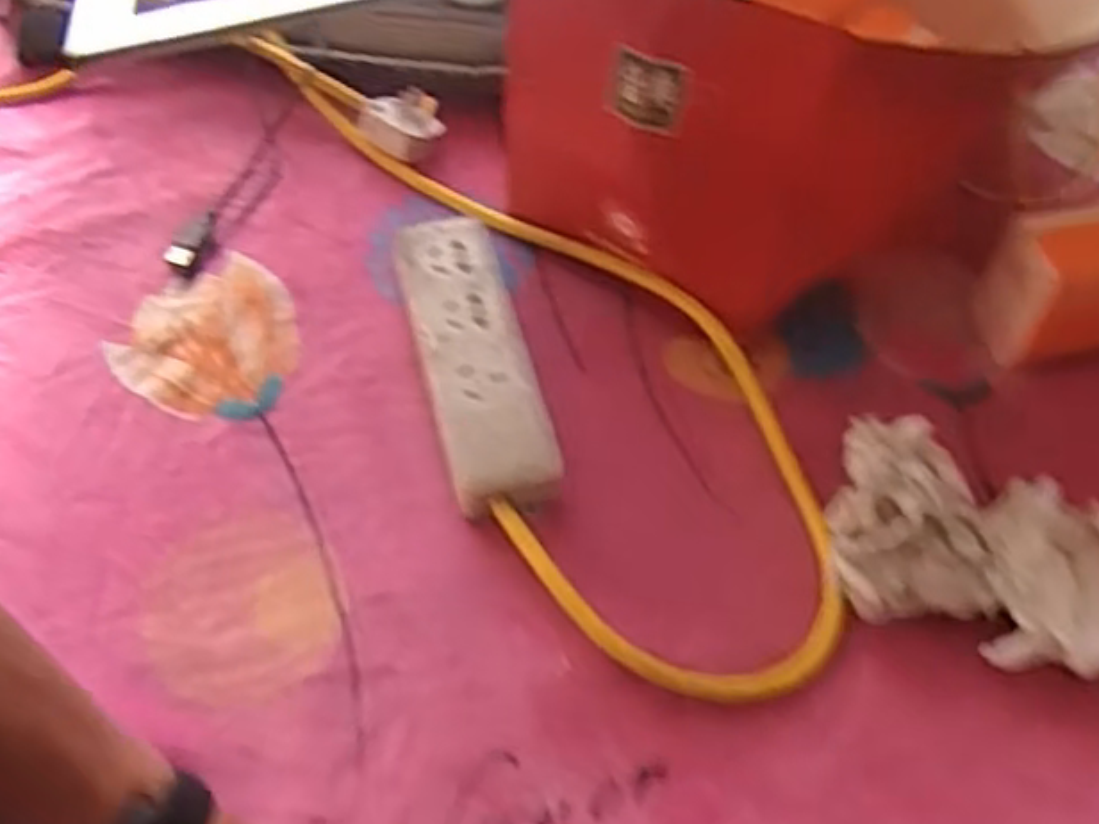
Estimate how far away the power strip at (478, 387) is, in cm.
66.7
